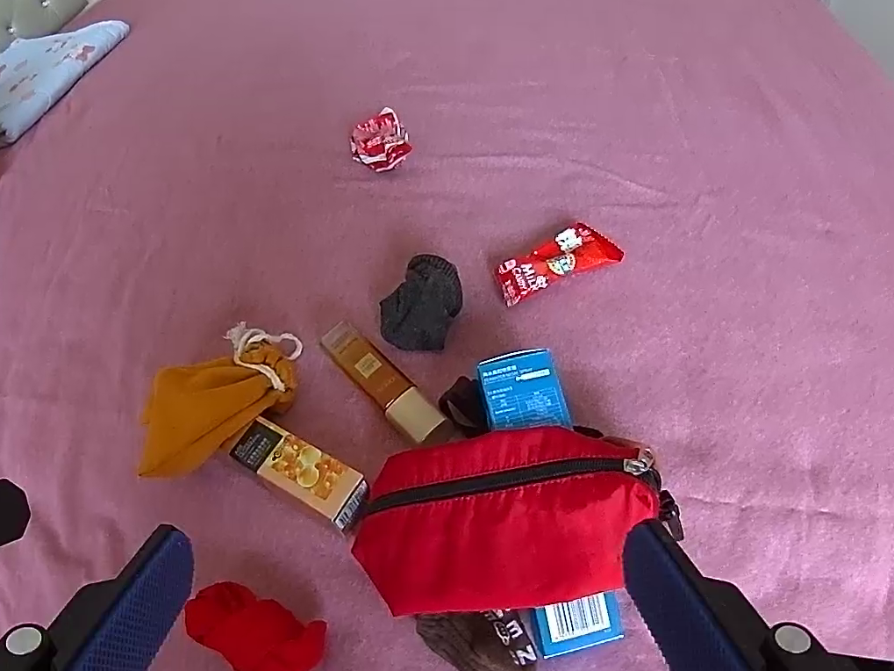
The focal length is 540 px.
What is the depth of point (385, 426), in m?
0.374
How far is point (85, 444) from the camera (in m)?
0.417
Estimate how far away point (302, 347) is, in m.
0.421
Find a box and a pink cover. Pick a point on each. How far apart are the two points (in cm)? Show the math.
Box: at (280, 458), depth ≈ 33.6 cm
Pink cover: at (821, 330), depth ≈ 34.5 cm
Difference across the image ≈ 43.2 cm
Depth difference = 34.5 - 33.6 = 0.9 cm
Total distance = sqrt(difference across the image^2 + depth difference^2) = sqrt(43.2^2 + 0.9^2) = 43.2 cm
